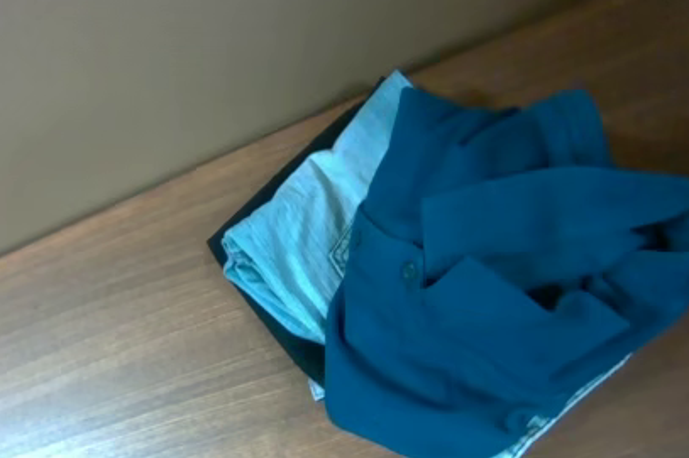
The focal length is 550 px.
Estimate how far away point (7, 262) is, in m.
0.622
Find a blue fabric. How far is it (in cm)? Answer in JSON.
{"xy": [532, 250], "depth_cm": 32.3}
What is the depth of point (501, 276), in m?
0.325
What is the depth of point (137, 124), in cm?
50.2
